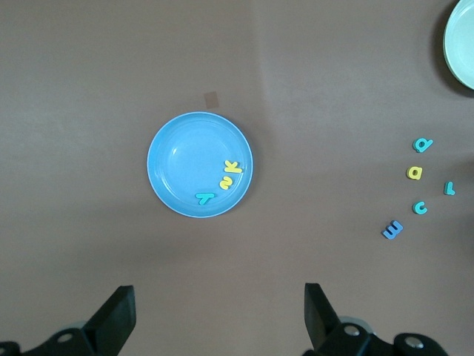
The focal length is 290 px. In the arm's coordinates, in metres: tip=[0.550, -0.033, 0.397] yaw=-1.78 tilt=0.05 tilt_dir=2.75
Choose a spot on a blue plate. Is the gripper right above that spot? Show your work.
Blue plate: at (200, 163)
Spot straight below the gripper: (235, 186)
Gap right in the picture ≈ -0.067 m
Gap up in the picture ≈ 0.046 m
Picture right, in the arm's axes = (cos(yaw), sin(yaw)) = (cos(-1.78), sin(-1.78)) = (-0.208, -0.978)
Picture up, in the arm's axes = (-sin(yaw), cos(yaw)) = (0.978, -0.208)
Move = gap right × picture right + gap up × picture up = -0.067 × (-0.208, -0.978) + 0.046 × (0.978, -0.208) = (0.059, 0.056) m
New position = tip + move = (0.550, -0.033) + (0.059, 0.056) = (0.609, 0.023) m
Distance to move = √(0.059² + 0.056²) = 0.081 m
Lined up (within 0.02 m)? 0.081 ≥ 0.02, so no
